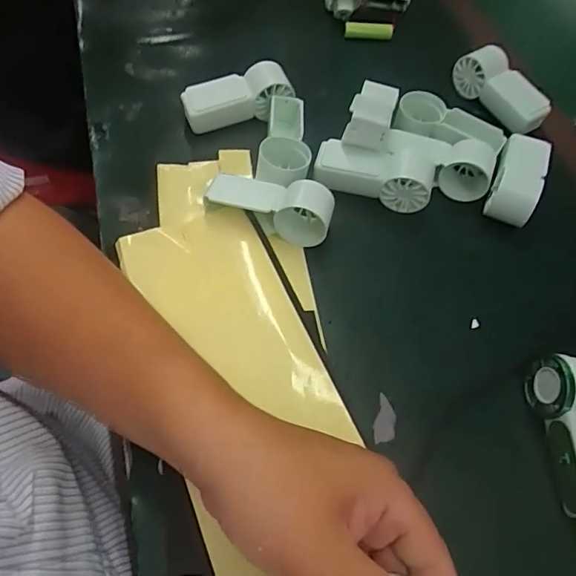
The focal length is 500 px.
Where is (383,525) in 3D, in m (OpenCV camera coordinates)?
(0.041, 0.103, 0.215)

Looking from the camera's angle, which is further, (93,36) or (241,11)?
(241,11)

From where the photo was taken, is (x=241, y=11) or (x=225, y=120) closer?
(x=225, y=120)

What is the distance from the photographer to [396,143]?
0.394m

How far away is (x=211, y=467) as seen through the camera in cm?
20.9

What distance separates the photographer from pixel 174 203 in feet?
1.248

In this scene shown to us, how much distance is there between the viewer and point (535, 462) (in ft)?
1.018

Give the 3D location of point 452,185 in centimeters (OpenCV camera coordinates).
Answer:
(14.1, -8.8, 42.6)

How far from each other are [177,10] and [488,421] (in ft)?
1.563

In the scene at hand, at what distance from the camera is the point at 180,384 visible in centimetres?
23.3

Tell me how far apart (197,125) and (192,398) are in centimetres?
26.7

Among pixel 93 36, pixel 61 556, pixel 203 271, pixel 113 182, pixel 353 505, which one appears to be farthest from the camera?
pixel 93 36

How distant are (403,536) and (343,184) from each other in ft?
0.849

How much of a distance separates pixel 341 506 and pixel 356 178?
0.834ft

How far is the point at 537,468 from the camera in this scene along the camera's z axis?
0.308 meters

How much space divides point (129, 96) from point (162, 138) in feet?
0.212

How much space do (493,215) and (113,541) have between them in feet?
1.171

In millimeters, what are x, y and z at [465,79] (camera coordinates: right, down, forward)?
(170, -200, 476)

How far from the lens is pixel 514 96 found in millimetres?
467

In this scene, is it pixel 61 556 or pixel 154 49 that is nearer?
pixel 61 556

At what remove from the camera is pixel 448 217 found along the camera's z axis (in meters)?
0.402

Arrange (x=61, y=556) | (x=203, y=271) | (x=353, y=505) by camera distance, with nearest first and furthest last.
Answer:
(x=353, y=505), (x=61, y=556), (x=203, y=271)

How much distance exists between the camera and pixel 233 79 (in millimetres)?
427
